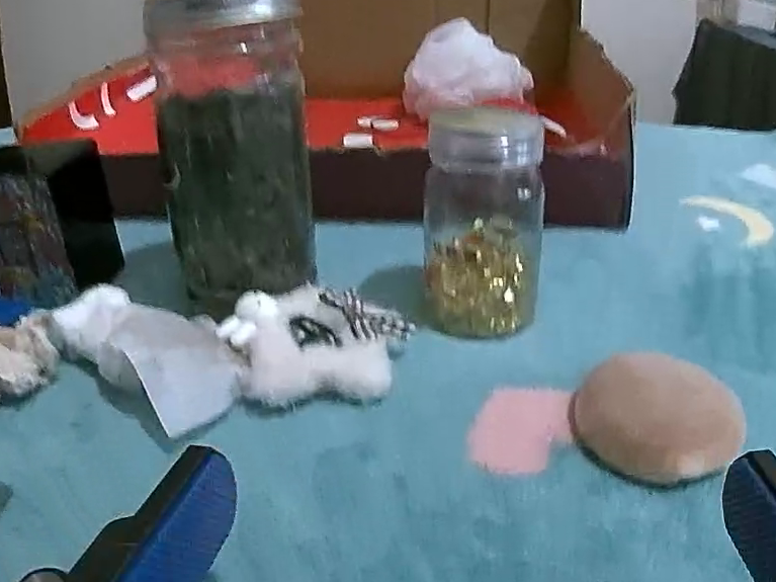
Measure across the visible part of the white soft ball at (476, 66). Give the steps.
True size ≈ 9.0 cm
Edges: (404, 72), (522, 63)
Size in pixels = √((522 - 404)² + (72 - 63)²) = 118 px
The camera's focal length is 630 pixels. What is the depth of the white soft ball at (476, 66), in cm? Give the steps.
Depth = focal length · true size / size in pixels = 630 · 9.0 / 118 = 48.1 cm
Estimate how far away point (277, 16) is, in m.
0.185
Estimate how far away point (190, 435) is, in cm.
17.6
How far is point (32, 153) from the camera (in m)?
0.223
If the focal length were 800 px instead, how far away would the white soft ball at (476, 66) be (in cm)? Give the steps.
Depth = focal length · true size / size in pixels = 800 · 9.0 / 118 = 61.0 cm
